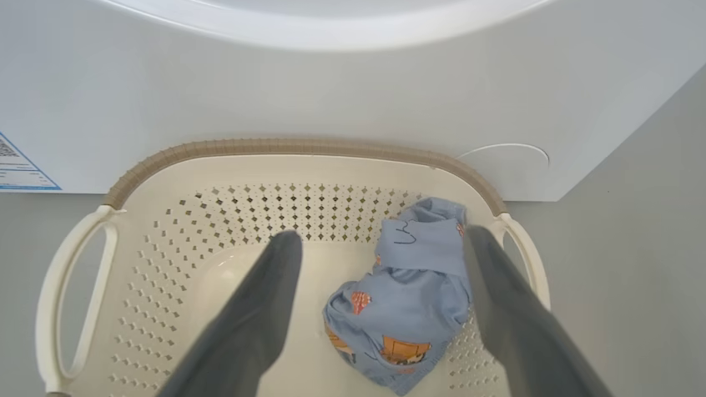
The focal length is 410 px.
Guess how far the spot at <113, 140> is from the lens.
326 mm
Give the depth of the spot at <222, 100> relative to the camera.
288 mm
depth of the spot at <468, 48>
246 mm
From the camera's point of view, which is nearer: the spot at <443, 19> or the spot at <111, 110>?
the spot at <443, 19>
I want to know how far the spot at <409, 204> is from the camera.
366 mm
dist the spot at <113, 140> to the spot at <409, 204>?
244 mm
